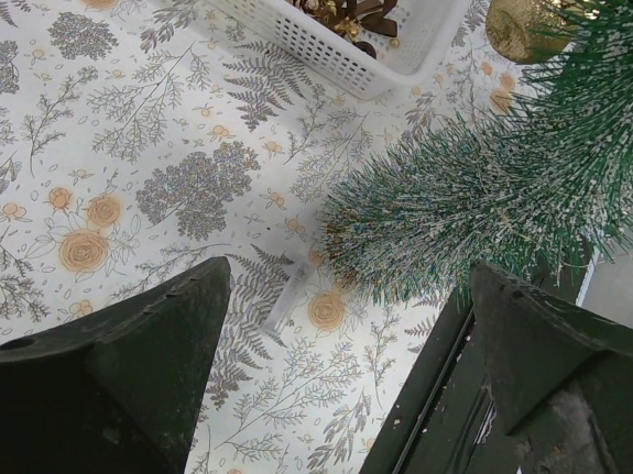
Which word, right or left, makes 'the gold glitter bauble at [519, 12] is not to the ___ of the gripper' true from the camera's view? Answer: Left.
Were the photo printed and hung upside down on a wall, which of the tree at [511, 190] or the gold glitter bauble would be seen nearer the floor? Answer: The gold glitter bauble.
